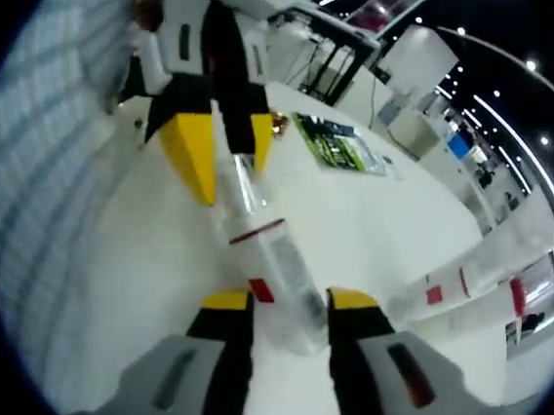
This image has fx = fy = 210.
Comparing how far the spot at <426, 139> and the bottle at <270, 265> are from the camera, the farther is the spot at <426, 139>.
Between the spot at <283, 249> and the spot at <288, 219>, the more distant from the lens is the spot at <288, 219>.
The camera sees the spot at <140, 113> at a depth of 0.173 m.
